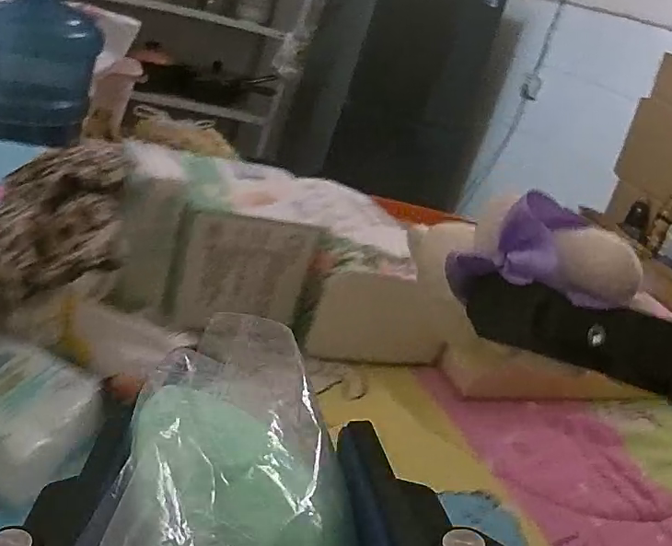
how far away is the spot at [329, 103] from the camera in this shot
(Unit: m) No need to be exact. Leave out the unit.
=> 2.16
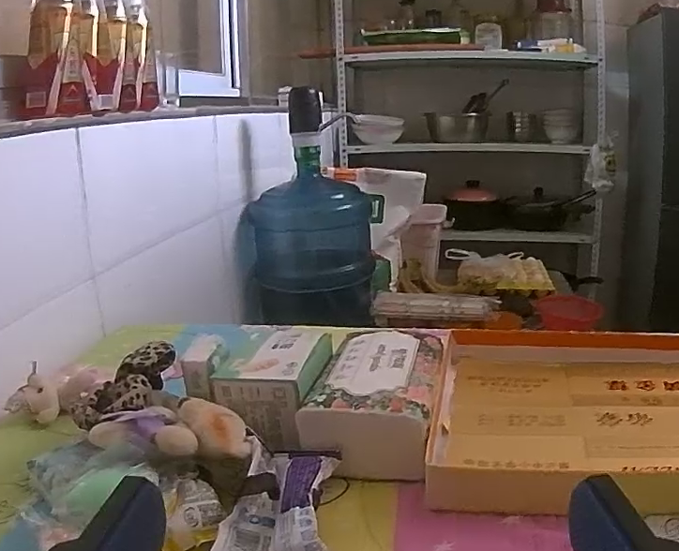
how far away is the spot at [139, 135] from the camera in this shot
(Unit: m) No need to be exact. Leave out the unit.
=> 0.80
